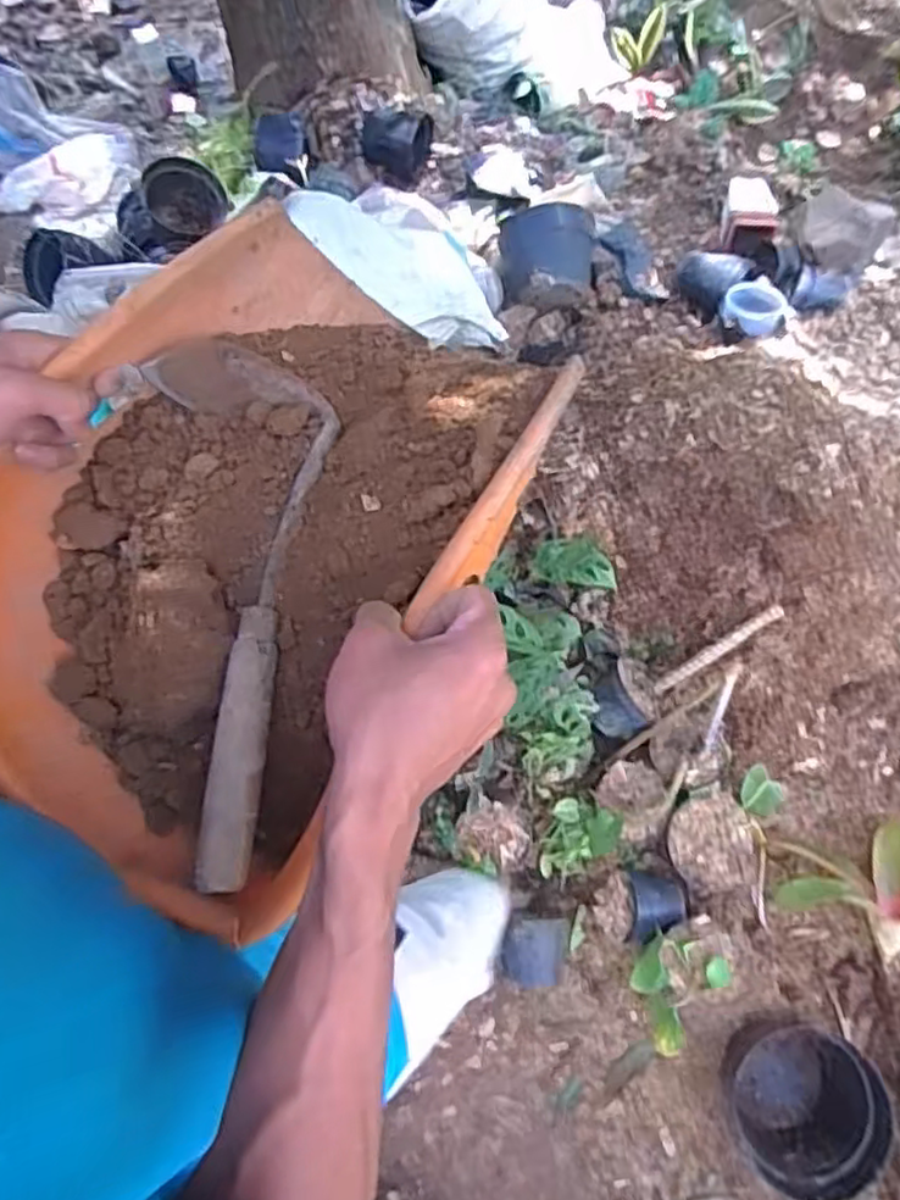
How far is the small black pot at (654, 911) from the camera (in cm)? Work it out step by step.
Edge pixels: (642, 869), (642, 944)
True span ≈ 12.4 cm
Span in the image = 944 − 869 = 75 px
Focal length ≈ 790 px
Depth = focal length × true span ÷ span in the image = 790 × 12.4 ÷ 75 = 130.6 cm
